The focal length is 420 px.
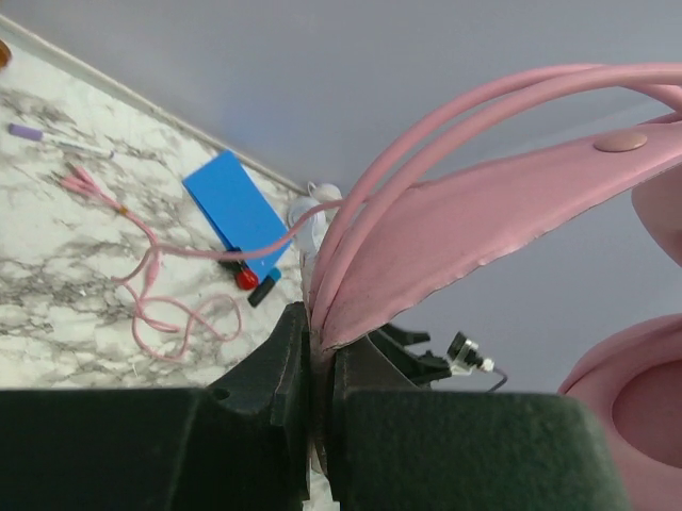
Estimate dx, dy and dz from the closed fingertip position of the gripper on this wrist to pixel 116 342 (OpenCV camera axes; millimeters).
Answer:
(-290, 88, 391)

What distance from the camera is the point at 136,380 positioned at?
551mm

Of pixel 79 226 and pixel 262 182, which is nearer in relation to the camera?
pixel 79 226

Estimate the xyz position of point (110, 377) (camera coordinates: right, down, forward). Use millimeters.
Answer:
(-295, 147, 522)

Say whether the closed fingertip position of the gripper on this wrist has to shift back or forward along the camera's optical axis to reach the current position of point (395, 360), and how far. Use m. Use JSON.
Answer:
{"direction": "forward", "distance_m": 0.415}

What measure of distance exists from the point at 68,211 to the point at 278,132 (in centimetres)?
40.4

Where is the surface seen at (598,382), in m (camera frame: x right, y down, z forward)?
(0.124, 0.060, 0.202)

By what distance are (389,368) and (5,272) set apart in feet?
1.731

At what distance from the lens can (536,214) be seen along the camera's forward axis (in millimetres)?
99

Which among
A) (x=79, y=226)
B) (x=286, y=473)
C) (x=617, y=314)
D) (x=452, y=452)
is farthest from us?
(x=617, y=314)

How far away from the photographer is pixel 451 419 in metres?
0.032

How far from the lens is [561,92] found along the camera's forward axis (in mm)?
106

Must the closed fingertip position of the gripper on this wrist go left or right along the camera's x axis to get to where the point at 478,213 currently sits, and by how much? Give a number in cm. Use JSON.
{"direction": "right", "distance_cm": 4.1}

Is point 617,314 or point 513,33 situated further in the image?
point 617,314

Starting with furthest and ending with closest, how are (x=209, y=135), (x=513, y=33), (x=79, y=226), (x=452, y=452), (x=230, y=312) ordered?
(x=209, y=135) → (x=230, y=312) → (x=513, y=33) → (x=79, y=226) → (x=452, y=452)

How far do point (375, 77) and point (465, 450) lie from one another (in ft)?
2.381

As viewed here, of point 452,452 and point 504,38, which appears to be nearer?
point 452,452

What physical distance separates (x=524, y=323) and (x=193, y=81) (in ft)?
2.632

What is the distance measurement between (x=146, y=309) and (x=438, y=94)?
598 mm

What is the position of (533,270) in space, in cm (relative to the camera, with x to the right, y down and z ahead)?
(40.8, 2.2, 89.9)

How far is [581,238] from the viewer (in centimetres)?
85.5

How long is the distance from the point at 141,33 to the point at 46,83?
5.47 inches

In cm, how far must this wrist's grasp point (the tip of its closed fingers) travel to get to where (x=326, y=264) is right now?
3.6

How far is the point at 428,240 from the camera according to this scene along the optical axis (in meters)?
0.107

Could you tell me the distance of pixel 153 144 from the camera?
2.197 ft

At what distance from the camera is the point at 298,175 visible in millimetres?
981

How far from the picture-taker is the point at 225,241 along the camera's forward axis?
0.750 meters
